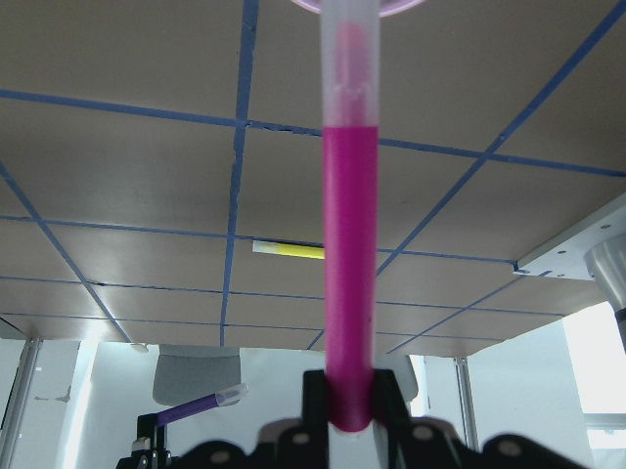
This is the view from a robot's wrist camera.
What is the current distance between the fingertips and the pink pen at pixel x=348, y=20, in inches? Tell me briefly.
The distance separating the pink pen at pixel x=348, y=20 from the fingertips is 4.7in.
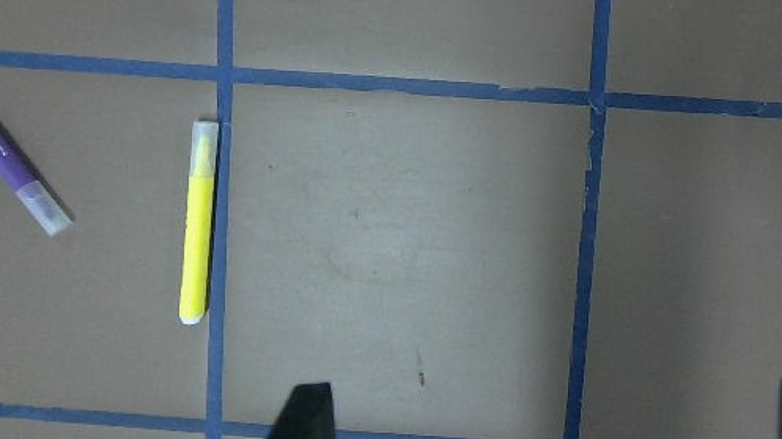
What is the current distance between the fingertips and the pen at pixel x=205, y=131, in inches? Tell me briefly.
The distance separating the pen at pixel x=205, y=131 from the fingertips is 14.6in.
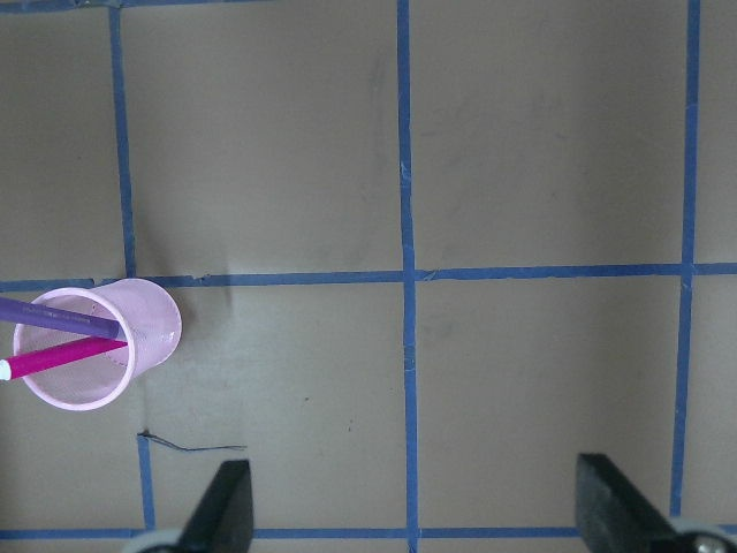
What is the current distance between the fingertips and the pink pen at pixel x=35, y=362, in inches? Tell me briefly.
The distance separating the pink pen at pixel x=35, y=362 from the fingertips is 13.1in.
